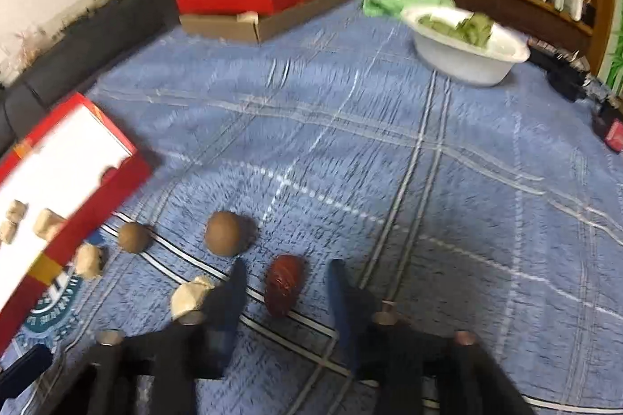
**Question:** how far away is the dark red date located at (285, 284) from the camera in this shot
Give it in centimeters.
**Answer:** The camera is 12.9cm from the dark red date located at (285, 284).

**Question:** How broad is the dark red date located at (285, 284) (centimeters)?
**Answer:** 1.9cm, roughly.

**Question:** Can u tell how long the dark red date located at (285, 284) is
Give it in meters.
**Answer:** Probably 0.033m.

